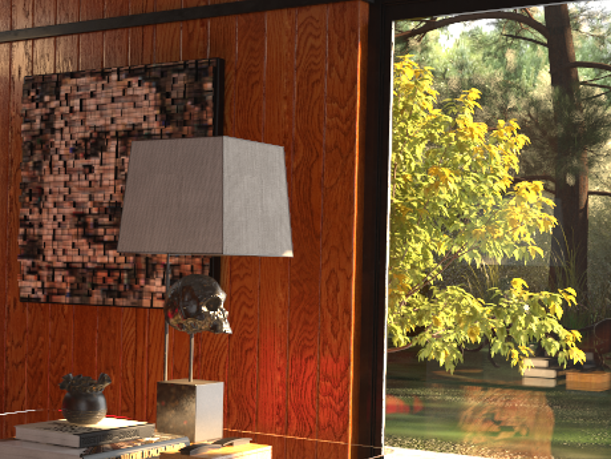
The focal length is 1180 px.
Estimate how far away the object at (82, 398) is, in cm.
264.8
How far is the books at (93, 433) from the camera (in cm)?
263.3
